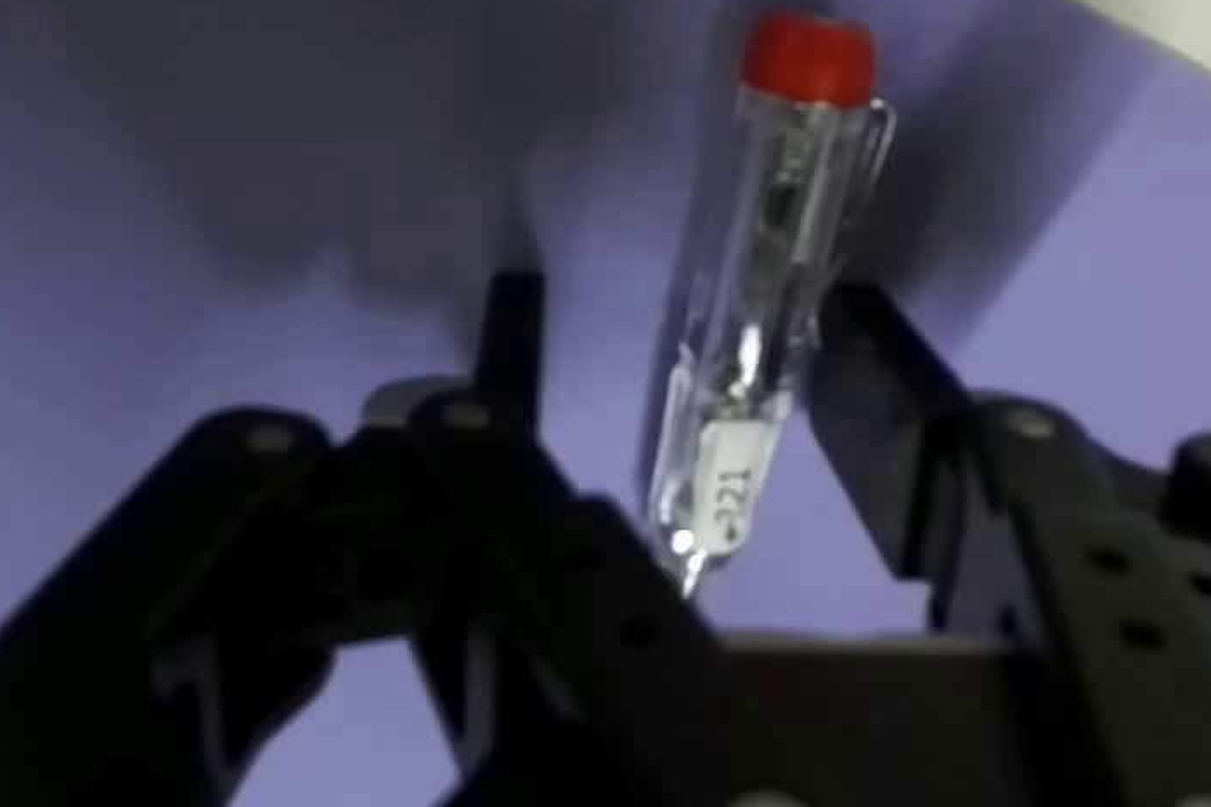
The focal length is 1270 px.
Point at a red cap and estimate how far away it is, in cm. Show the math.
Pixel: (811, 58)
Opposite edges: (748, 47), (873, 73)
Size in pixels = √((873 − 748)² + (73 − 47)²) = 128 px
True size ≈ 1.4 cm
Distance = focal length × true size ÷ size in pixels = 1270 × 1.4 ÷ 128 = 13.9 cm
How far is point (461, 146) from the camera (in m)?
0.164
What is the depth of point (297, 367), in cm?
17.1
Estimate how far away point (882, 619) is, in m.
0.191
